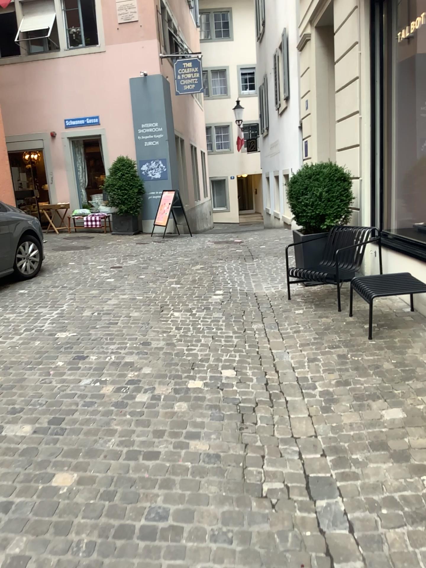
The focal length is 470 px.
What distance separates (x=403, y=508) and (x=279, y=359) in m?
1.68

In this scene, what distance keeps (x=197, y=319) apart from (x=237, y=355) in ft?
3.00

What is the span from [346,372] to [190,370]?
1.12 metres

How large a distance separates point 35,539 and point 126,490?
0.44 m

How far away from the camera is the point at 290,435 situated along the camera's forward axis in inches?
105

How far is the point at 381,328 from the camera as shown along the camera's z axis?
4.08 meters

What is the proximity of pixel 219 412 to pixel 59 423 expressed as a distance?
0.95 metres

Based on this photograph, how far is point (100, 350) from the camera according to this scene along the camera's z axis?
3.86 metres

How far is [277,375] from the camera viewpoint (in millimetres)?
3412

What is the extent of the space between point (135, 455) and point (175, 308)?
2.53 metres

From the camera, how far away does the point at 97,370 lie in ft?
11.5

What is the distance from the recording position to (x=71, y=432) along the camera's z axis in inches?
106

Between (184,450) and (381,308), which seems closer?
(184,450)

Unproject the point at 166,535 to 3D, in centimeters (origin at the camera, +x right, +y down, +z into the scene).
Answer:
(-19, 106, 195)

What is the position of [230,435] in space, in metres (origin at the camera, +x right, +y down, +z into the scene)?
(0.11, 0.89, 2.68)

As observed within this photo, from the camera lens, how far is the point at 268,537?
1.96 m

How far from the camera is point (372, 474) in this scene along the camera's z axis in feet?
7.46

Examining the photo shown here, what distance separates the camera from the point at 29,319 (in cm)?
461

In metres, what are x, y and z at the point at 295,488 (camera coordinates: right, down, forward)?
(0.39, 1.00, 2.24)
